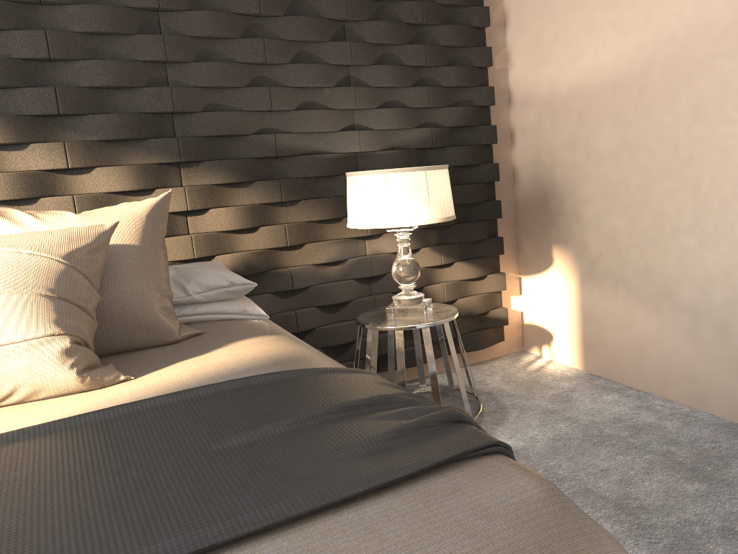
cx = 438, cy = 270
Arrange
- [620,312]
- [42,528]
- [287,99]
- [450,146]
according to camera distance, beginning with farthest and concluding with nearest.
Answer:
[450,146]
[620,312]
[287,99]
[42,528]

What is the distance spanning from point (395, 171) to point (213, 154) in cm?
81

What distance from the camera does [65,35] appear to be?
2340 mm

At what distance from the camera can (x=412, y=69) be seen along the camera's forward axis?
311 centimetres

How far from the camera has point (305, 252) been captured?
9.56ft

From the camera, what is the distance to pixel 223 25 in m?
2.61

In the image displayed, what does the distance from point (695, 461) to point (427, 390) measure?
4.33 ft

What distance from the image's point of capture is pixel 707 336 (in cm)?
260

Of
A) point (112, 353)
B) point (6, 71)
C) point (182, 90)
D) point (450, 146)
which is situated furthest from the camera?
point (450, 146)

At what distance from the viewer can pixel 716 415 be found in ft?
8.59

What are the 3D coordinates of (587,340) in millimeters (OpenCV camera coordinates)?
(756, 354, 3236)

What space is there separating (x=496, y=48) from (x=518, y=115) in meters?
0.37

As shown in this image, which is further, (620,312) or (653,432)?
(620,312)

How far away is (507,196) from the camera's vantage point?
356cm

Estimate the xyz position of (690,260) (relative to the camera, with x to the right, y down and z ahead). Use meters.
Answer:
(1.04, -0.04, 2.61)

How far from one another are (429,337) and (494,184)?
1.18m

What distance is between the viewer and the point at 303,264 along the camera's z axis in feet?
9.58

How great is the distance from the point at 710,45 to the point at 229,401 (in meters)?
2.13

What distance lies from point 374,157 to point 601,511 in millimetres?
1864

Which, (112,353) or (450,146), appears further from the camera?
(450,146)

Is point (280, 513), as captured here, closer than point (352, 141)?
Yes

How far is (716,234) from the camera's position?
2.49 m

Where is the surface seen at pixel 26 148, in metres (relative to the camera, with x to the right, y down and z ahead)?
(-1.51, -0.45, 2.33)
